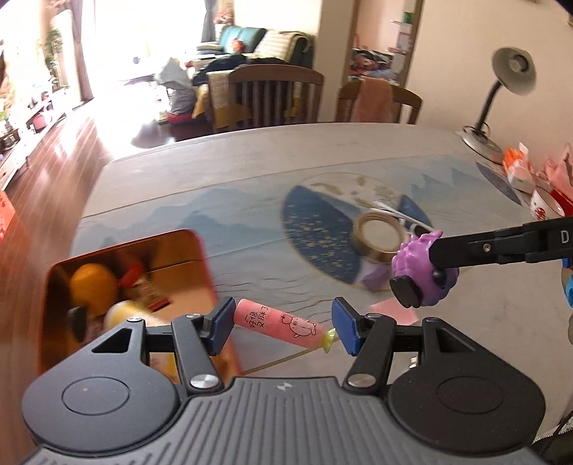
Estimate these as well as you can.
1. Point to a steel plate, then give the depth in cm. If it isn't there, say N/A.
N/A
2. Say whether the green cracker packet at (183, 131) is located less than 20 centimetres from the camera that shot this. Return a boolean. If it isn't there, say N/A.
N/A
3. camera to the point at (133, 290) distance pls
Answer in cm. Number only.
24.9
4. How long would a straight line from the point at (333, 191) to the point at (67, 346) be in cm? Number only.
42.9
